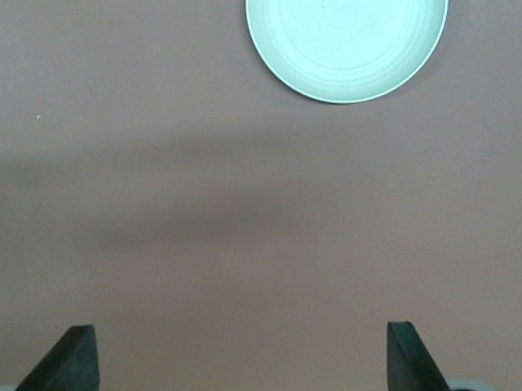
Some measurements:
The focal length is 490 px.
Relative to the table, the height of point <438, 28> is 18 millimeters.
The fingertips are 442 millimeters off the table.
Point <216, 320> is 0 millimeters above the table.
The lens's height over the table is 592 millimeters.
